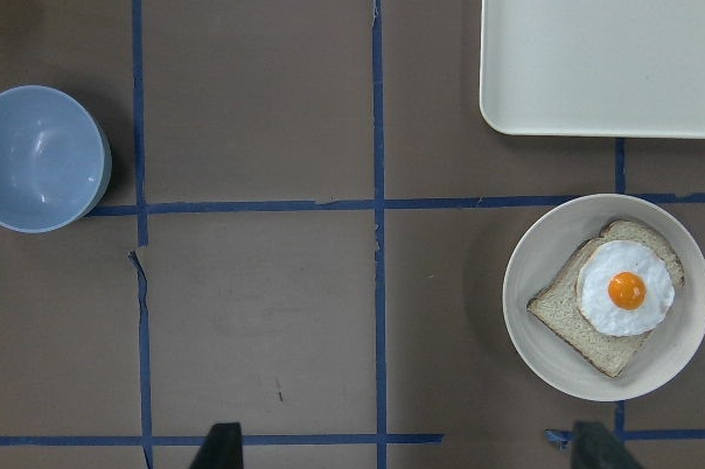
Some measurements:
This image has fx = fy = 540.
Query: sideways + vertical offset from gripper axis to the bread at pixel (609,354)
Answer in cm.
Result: Right 22.5 centimetres, down 9.0 centimetres.
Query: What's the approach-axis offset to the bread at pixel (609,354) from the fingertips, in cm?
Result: About 35.4 centimetres.
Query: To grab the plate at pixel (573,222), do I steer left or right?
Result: Right.
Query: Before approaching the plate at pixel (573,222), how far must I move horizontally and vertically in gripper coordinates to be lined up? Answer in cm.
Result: Right 19.3 centimetres, up 3.5 centimetres.
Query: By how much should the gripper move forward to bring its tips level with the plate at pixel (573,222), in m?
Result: About 0.375 metres.
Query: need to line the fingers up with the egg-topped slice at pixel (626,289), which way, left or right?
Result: Right.
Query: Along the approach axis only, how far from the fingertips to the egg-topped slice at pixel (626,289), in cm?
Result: About 34.9 centimetres.
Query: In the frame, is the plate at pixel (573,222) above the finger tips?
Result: Yes.
